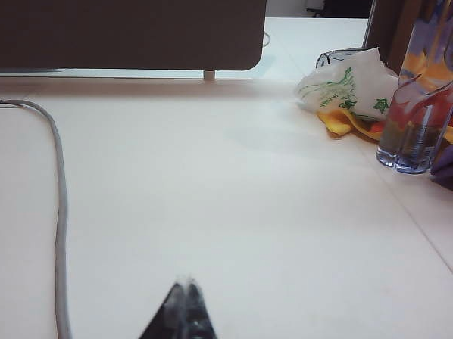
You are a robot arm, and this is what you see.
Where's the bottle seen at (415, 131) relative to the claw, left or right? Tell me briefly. Right, no doubt.
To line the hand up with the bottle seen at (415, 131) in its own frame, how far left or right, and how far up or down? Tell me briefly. Go 9.1 inches right and 3.9 inches down.
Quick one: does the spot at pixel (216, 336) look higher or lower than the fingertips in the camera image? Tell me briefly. The spot at pixel (216, 336) is lower in the camera image.
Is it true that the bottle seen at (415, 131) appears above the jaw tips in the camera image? Yes.
